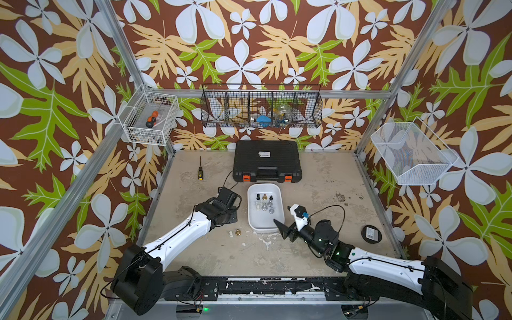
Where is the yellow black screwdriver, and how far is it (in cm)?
(200, 170), 111.2 cm
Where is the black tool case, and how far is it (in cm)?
(263, 160), 110.7 cm
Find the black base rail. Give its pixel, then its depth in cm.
(273, 288), 76.5 cm
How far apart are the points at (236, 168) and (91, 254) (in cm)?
66.9
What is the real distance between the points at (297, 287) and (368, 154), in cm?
86.5
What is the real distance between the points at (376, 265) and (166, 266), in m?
0.542
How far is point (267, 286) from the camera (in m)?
0.772
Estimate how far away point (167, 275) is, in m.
0.539
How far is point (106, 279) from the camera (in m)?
0.707
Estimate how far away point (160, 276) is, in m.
0.420
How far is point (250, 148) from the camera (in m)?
1.193
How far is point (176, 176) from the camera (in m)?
1.115
